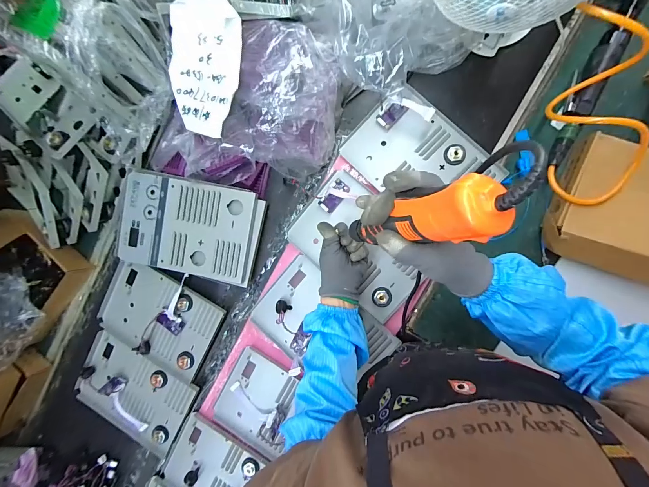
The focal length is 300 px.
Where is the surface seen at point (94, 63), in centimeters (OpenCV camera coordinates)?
(-32.7, -25.5, 43.2)

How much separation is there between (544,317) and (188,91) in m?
0.61

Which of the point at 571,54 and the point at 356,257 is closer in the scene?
the point at 356,257

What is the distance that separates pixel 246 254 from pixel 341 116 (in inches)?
13.23

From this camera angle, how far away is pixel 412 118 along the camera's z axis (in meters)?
0.59

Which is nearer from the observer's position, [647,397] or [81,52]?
[647,397]

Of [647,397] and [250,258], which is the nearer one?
[647,397]

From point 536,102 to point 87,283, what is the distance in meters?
1.01

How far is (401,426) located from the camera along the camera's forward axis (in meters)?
0.27

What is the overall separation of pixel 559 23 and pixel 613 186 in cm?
30.3

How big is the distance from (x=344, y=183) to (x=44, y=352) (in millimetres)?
763

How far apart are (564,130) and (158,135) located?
30.07 inches

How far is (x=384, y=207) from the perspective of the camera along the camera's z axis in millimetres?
301

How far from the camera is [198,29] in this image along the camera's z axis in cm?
49.0

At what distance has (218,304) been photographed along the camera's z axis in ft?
2.15

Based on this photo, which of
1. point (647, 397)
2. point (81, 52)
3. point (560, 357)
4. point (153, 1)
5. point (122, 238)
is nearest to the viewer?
point (647, 397)

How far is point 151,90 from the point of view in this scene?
55.3 centimetres

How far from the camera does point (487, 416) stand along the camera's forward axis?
23.9cm

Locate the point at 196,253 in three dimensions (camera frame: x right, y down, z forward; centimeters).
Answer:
(-25.4, 1.9, 60.5)

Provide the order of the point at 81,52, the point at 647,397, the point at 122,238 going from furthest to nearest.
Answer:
the point at 122,238, the point at 81,52, the point at 647,397

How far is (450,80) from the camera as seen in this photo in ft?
1.90

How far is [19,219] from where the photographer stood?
25.58 inches

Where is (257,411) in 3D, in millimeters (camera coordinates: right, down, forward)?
(-142, 356, 644)
